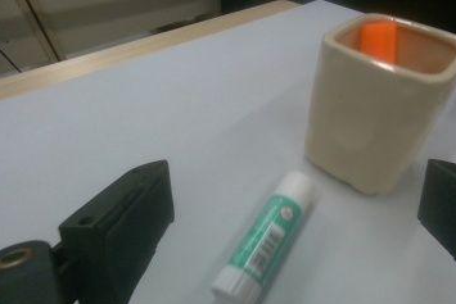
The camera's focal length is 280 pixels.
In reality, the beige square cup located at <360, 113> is 7.9 cm wide.
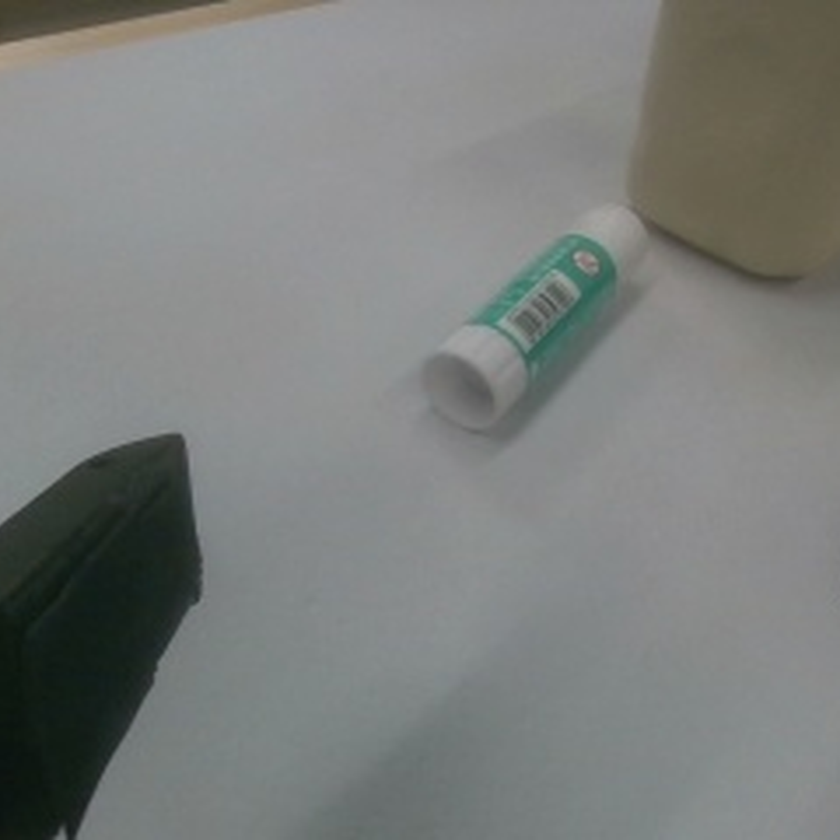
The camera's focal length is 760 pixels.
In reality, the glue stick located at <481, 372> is 2.3 cm wide.
